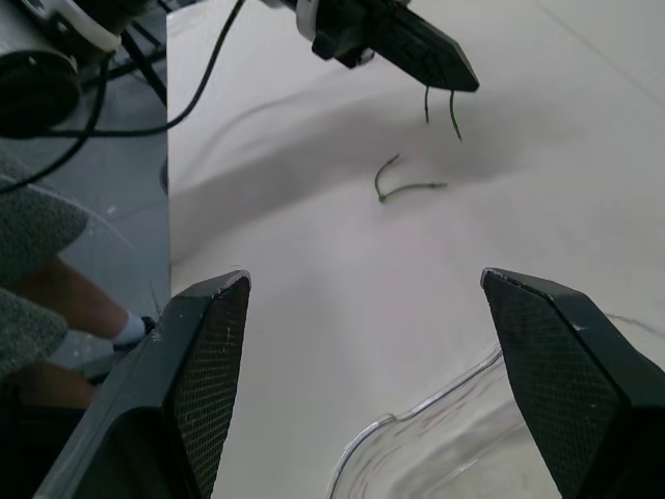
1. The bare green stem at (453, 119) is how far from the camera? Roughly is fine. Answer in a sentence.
The camera depth at the bare green stem at (453, 119) is 328mm.
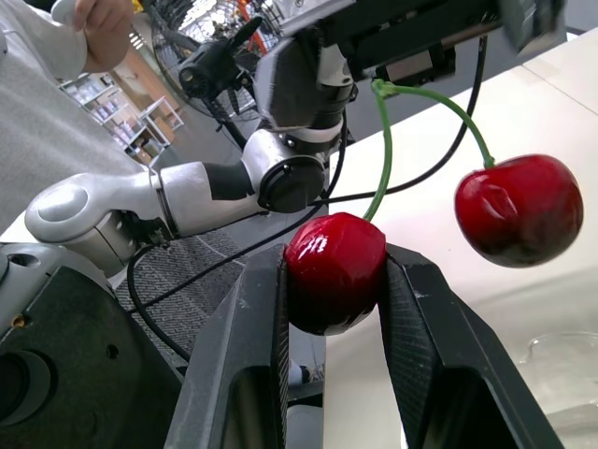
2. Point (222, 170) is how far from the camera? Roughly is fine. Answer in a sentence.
The camera depth at point (222, 170) is 336mm.
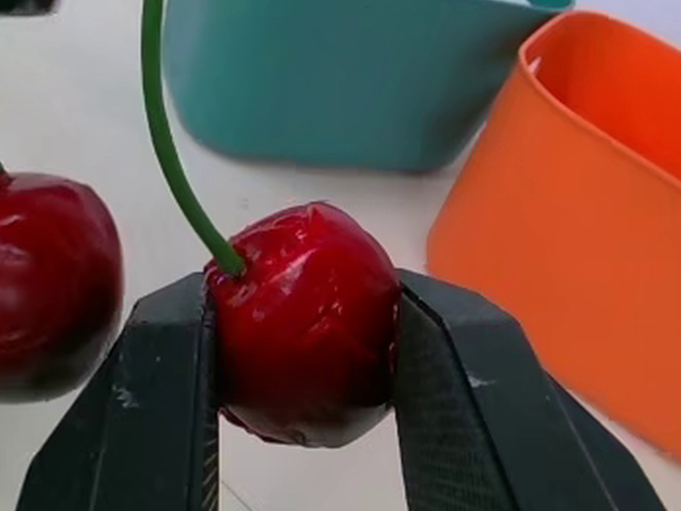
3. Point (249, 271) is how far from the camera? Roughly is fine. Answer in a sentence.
The camera depth at point (249, 271) is 89mm.
